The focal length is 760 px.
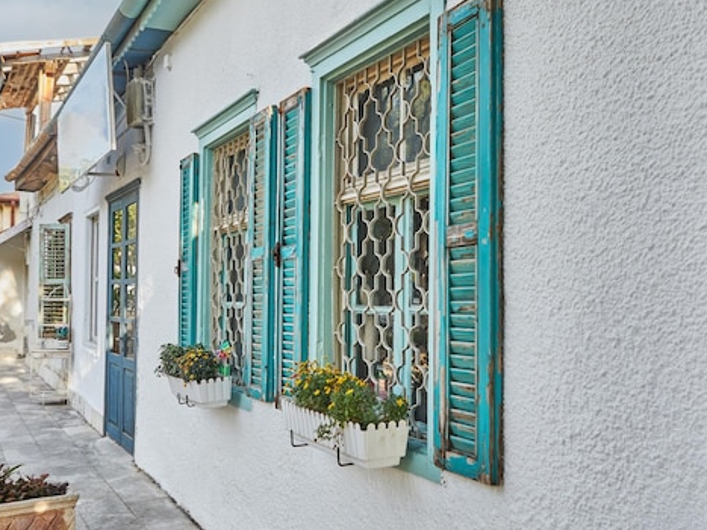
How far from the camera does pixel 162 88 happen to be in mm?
6218

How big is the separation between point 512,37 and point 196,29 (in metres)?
3.74

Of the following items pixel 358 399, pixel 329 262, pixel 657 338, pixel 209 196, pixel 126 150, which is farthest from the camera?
pixel 126 150

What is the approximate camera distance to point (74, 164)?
7894 mm

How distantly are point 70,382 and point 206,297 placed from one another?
629 centimetres

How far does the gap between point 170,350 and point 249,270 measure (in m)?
1.05

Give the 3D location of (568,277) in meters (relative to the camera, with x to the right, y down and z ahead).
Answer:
(0.56, 0.03, 1.98)

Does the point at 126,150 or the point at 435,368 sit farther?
the point at 126,150

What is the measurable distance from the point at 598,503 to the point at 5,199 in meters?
21.6

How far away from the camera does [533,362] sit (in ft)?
6.89

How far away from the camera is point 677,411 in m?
1.64

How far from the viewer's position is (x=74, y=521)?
15.3ft

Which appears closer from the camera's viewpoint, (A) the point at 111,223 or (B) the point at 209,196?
(B) the point at 209,196

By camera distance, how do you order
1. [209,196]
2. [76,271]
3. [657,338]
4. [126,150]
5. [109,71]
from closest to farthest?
1. [657,338]
2. [209,196]
3. [109,71]
4. [126,150]
5. [76,271]

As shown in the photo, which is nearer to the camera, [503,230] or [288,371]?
[503,230]

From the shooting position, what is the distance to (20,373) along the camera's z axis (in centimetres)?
1446

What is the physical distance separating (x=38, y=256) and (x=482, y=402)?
11513 mm

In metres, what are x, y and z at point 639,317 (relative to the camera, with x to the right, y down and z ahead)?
(0.67, 0.12, 1.75)

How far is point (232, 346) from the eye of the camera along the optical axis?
16.0ft

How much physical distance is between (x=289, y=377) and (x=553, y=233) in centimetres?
191

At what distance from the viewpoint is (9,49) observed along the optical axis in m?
12.5

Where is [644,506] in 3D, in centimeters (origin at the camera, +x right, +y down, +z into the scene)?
(67, 55, 173)

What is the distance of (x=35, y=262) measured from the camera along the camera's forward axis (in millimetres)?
14273
